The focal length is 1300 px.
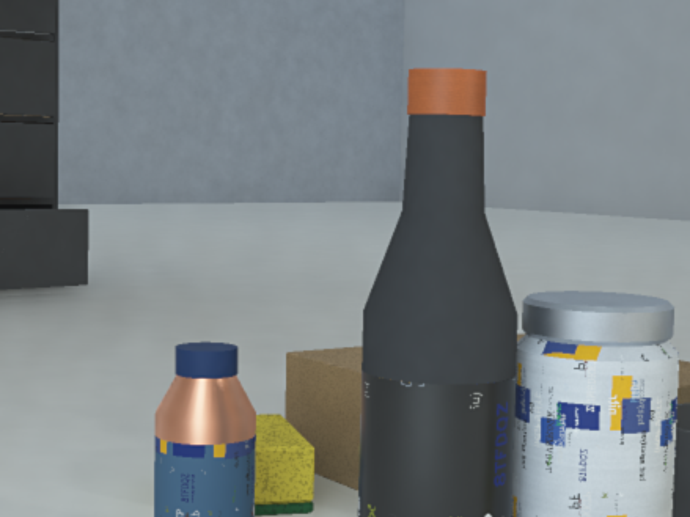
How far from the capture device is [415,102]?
0.489 metres

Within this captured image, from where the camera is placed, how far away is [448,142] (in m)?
0.484

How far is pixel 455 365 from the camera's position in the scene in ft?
1.563

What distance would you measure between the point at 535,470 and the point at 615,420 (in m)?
0.038

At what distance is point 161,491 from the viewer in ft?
2.020

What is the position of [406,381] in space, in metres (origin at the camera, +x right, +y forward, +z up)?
(0.023, 0.480, -0.045)

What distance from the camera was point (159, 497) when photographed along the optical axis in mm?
617

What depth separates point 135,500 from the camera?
0.736 meters

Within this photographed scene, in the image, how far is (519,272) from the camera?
222.3 centimetres

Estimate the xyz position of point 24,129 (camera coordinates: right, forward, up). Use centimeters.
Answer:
(-44.3, 180.4, 17.8)

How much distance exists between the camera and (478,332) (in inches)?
18.80

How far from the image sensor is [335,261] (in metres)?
2.356

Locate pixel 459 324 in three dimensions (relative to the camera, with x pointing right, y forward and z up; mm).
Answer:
(42, 475, -24)
